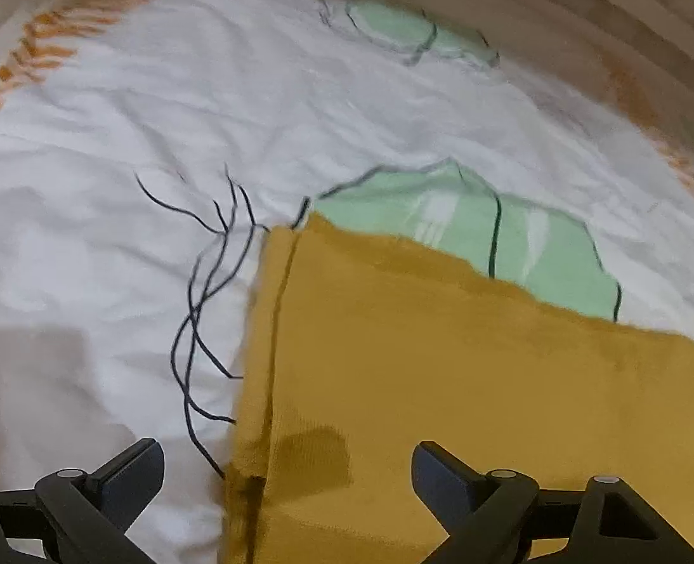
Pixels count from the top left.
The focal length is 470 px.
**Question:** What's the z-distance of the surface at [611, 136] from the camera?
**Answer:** roughly 0.533 m

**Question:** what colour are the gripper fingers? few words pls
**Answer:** Black or dark grey

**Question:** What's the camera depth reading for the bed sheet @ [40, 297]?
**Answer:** roughly 0.188 m

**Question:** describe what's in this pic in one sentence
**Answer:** Two dark gripper fingers are over a folded mustard-yellow cloth lying on a white sheet printed with green shapes, black lines and orange marks.

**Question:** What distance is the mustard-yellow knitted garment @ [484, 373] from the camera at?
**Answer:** roughly 0.226 m

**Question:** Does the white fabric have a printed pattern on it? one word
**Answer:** Yes

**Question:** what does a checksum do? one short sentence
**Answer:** It helps detect whether data was changed or corrupted.

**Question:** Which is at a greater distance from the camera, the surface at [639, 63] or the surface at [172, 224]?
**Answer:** the surface at [639, 63]

